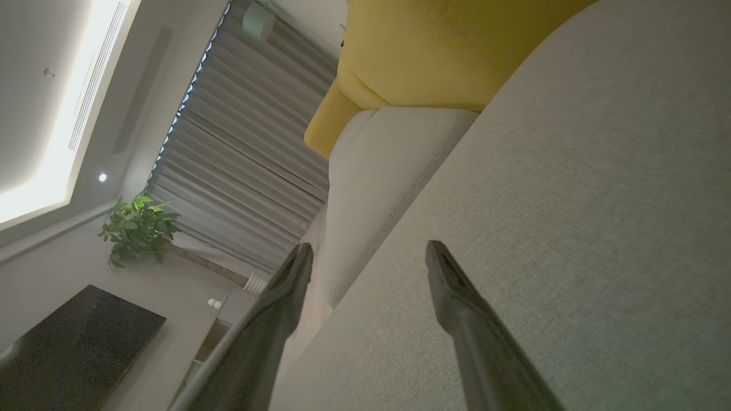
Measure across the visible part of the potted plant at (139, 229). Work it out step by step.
Real size ~ 70.8 cm
Edges: (118, 267), (154, 204)
Apparent size = sqrt((154 - 118)**2 + (267 - 204)**2) = 73 px
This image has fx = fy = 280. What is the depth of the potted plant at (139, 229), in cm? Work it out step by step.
Distance = focal length * real size / apparent size = 280 * 70.8 / 73 = 271.6 cm
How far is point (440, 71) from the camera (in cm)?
59.7
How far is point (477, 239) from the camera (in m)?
0.249
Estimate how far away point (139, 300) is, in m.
2.569
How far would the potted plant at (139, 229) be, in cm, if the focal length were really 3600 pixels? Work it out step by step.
Distance = focal length * real size / apparent size = 3600 * 70.8 / 73 = 3491.5 cm
